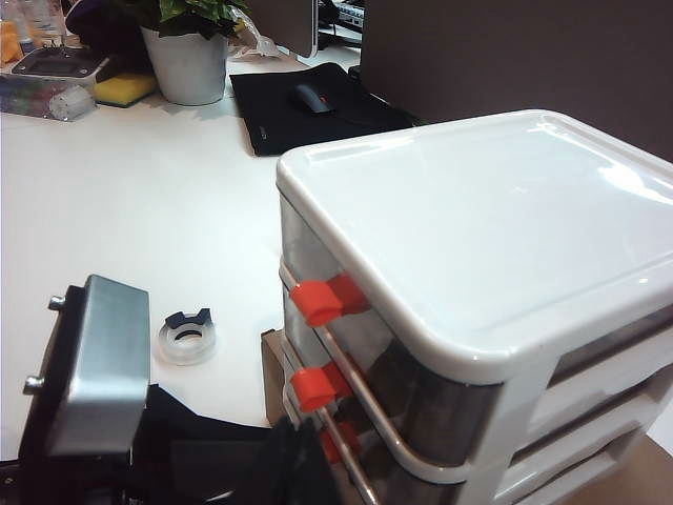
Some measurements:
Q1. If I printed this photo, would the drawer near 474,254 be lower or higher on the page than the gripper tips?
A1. Higher

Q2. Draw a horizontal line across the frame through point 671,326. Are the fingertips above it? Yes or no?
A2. No

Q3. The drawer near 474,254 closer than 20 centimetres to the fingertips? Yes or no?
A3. Yes

